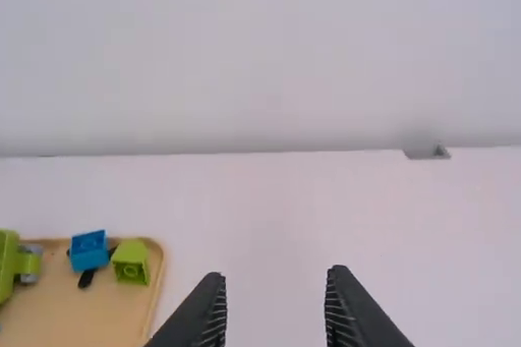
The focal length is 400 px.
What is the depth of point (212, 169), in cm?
55.0
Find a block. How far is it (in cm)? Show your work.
Pixel: (89, 248)
Edge pixels: (85, 233), (92, 269)
Apparent size = sqrt((92 - 85)**2 + (269 - 233)**2) = 37 px
Physical size ~ 3.6 cm
Depth = focal length * physical size / apparent size = 400 * 3.6 / 37 = 38.9 cm
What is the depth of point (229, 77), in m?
0.564
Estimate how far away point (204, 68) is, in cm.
55.6
